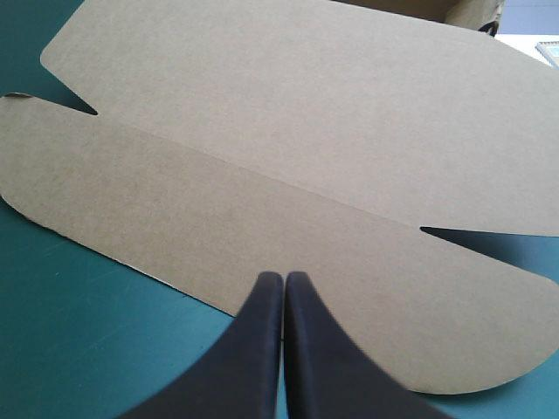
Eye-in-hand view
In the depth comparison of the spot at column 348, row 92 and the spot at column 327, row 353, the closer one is the spot at column 327, row 353.
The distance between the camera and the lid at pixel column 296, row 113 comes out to 13.5in.
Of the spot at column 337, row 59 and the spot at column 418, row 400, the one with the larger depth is the spot at column 337, row 59.
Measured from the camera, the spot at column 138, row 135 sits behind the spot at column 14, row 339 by 3.5in.
